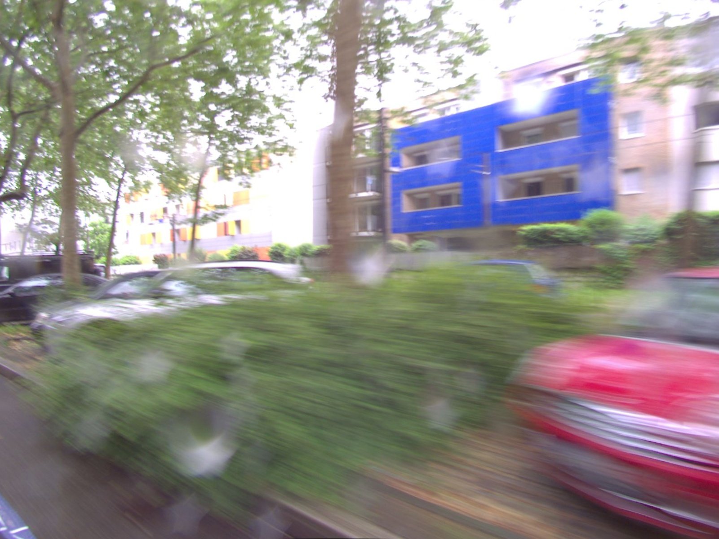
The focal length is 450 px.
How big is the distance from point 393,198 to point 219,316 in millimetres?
26365

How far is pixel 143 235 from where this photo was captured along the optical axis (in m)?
55.8

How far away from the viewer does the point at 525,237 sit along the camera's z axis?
71.7 feet

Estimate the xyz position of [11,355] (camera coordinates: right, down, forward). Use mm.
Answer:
(-6091, 1456, 7566)

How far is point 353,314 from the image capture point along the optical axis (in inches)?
157

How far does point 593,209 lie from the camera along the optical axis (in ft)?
66.5

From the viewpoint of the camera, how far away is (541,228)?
2145 centimetres

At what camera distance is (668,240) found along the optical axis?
61.4 feet

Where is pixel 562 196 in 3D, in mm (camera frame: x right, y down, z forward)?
(10501, -3662, 23816)

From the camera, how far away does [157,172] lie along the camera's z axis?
29.3 m

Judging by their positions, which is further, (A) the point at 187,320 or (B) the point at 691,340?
(A) the point at 187,320

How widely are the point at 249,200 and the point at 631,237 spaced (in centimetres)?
3202

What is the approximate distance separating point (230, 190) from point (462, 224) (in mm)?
25923

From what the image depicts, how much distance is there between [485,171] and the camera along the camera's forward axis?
26258 mm

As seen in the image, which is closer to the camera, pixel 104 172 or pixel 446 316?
pixel 446 316

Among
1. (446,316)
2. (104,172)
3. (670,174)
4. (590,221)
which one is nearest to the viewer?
(446,316)

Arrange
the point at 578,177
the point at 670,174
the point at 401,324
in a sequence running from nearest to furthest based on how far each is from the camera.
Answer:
the point at 401,324 → the point at 670,174 → the point at 578,177

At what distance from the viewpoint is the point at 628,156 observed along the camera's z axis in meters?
23.4

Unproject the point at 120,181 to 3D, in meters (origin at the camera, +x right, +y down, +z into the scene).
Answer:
(-17.14, -6.14, 31.35)

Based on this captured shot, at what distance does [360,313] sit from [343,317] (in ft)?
1.29

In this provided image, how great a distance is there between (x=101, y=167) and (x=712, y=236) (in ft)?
121

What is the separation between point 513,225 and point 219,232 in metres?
30.4

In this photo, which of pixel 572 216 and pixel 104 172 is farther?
pixel 104 172
